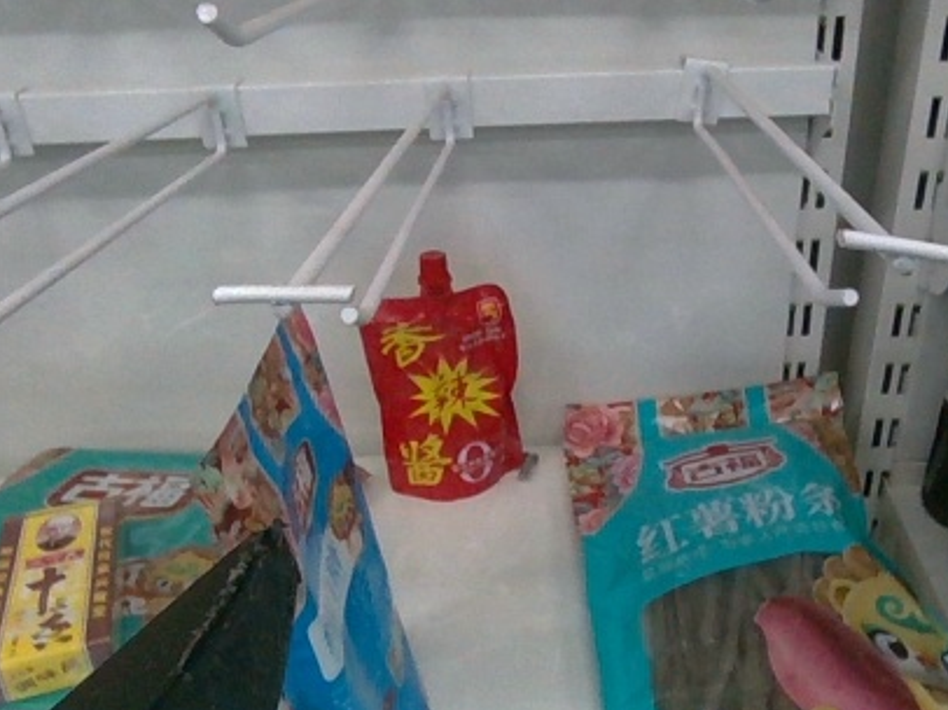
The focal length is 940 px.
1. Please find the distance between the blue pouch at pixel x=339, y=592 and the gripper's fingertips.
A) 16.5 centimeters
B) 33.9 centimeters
B
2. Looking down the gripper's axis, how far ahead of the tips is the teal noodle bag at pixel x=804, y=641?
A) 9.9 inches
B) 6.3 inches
A
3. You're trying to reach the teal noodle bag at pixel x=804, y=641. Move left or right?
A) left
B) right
B
